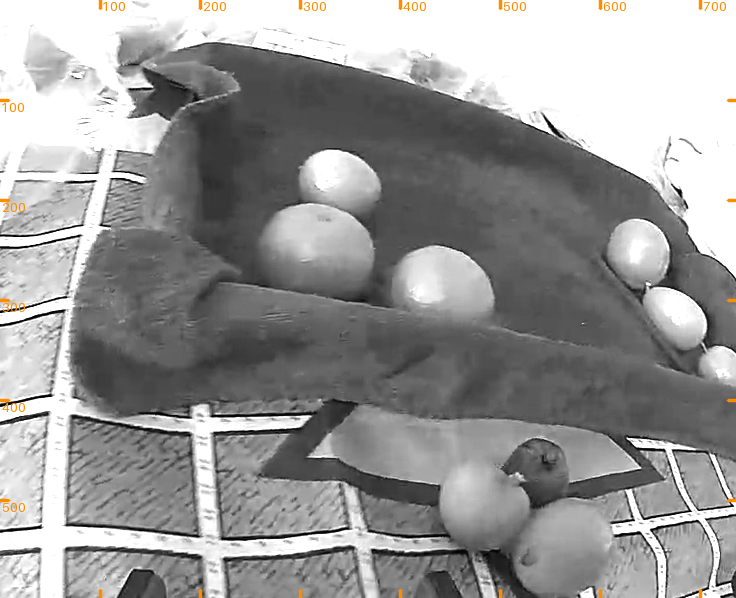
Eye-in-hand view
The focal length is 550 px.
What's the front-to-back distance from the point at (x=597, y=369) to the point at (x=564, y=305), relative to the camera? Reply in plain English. by 7.4 cm
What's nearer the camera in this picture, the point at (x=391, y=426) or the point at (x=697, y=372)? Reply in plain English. The point at (x=391, y=426) is nearer.
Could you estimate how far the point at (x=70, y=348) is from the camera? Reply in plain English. About 13.5 cm from the camera.
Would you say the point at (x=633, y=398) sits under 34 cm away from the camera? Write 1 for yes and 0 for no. 1
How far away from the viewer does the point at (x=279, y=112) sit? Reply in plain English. That's 28.8 cm.
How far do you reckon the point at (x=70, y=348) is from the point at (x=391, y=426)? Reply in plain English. 10.4 cm or so.
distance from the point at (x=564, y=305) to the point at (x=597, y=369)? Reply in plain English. Just about 7.9 cm.
